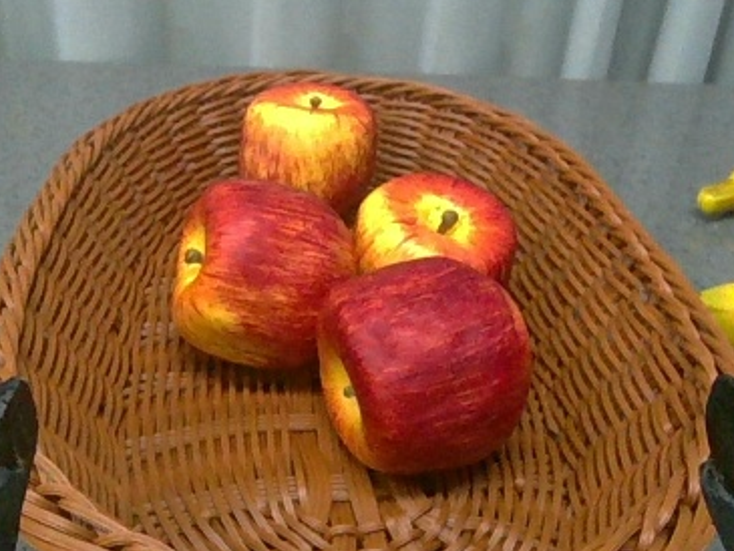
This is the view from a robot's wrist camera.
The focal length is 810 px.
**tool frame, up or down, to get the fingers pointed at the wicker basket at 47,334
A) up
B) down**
B) down

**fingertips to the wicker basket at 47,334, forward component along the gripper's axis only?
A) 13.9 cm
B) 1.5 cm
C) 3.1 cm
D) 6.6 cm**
A) 13.9 cm

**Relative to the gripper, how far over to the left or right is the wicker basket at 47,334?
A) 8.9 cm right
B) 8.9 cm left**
B) 8.9 cm left

